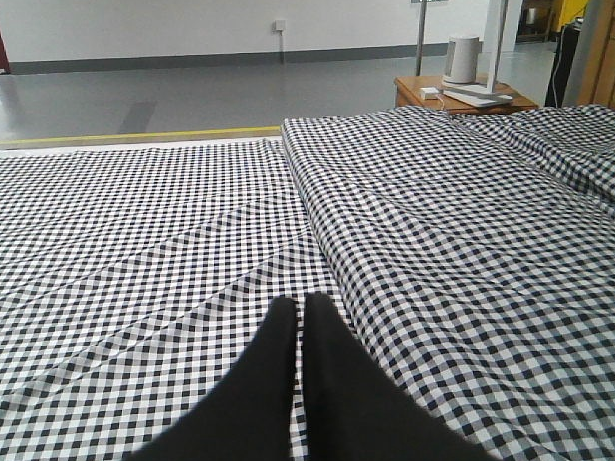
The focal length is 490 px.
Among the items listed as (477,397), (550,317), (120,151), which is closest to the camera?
(477,397)

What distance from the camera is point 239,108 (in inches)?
135.08

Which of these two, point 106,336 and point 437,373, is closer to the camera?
point 437,373

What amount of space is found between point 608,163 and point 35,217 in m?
1.227

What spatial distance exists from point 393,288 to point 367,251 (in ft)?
0.352

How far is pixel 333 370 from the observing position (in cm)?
8.4

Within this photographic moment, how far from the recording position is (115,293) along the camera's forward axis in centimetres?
84.7

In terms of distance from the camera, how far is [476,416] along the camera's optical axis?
20.55 inches

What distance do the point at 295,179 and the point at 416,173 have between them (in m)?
0.291

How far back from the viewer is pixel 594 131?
4.419 feet

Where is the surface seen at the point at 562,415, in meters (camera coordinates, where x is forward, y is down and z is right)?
(0.526, 0.191, 0.264)

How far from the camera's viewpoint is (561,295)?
0.664 metres

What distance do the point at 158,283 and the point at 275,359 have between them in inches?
32.52

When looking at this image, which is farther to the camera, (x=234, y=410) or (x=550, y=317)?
(x=550, y=317)

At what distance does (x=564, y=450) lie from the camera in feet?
1.632

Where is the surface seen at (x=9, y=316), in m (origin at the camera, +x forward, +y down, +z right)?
(0.799, 0.137, -0.480)

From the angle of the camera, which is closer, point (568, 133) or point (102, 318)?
point (102, 318)

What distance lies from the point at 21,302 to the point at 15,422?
0.861 feet

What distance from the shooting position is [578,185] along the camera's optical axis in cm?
106.0

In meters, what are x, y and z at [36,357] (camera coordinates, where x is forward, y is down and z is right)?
(0.719, 0.183, -0.391)

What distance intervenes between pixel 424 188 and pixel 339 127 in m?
0.413

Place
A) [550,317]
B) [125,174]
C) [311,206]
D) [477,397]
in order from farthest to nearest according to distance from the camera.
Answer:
[125,174]
[311,206]
[550,317]
[477,397]

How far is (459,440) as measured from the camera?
0.212ft
